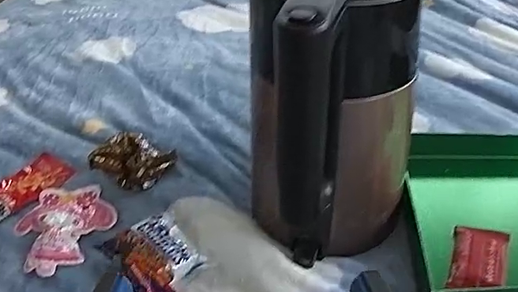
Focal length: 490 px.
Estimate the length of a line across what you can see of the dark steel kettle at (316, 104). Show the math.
Real size ≈ 12.3 cm
Endpoints: (252, 105), (412, 103)
Size in pixels = √((412 - 252)² + (105 - 103)²) = 160 px
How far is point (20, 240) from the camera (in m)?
0.424
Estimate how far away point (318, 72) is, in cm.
26.0
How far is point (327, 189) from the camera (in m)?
0.355
